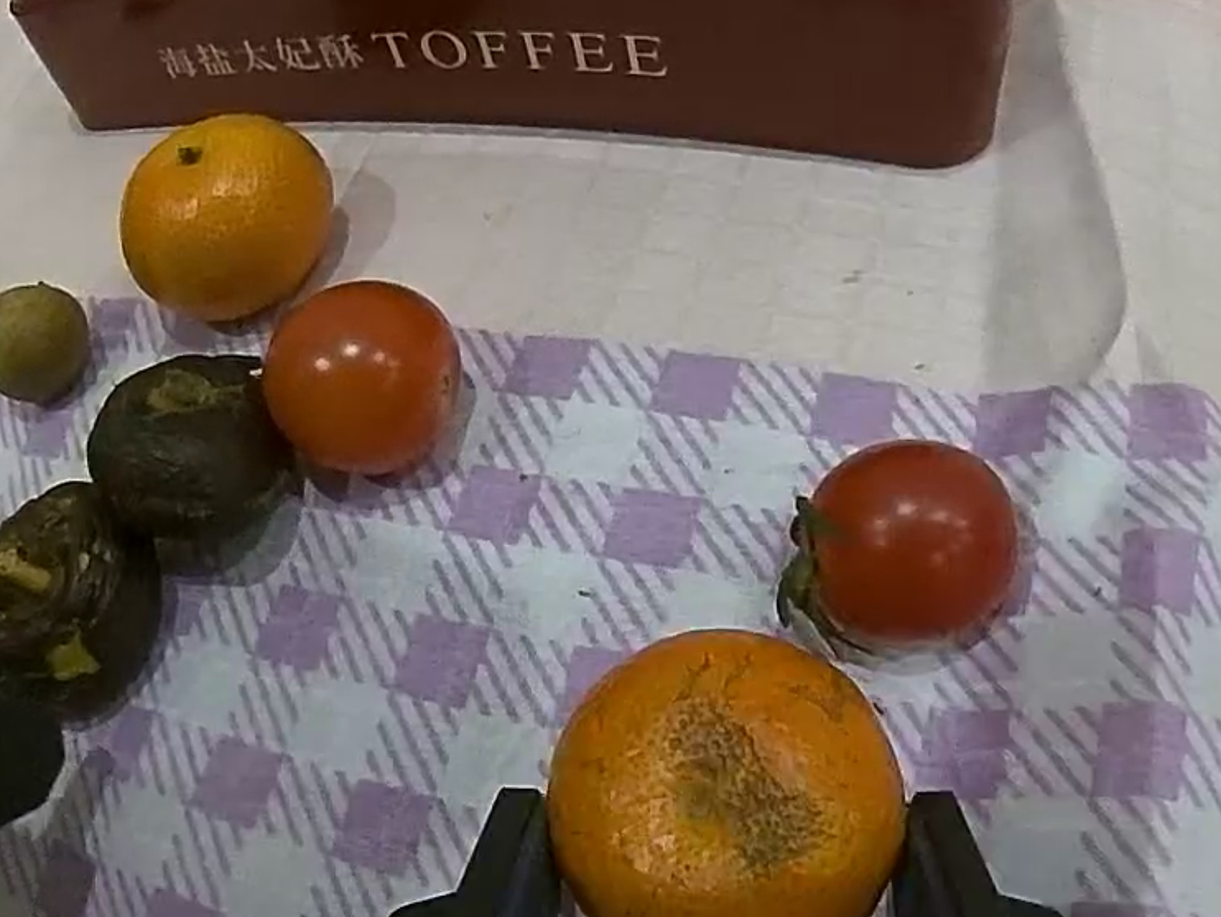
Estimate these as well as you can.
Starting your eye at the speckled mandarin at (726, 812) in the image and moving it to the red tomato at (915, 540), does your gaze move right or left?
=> right
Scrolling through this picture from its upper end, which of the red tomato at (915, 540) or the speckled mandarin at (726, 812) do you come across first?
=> the red tomato
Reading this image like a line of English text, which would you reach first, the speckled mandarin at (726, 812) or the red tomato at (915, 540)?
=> the speckled mandarin
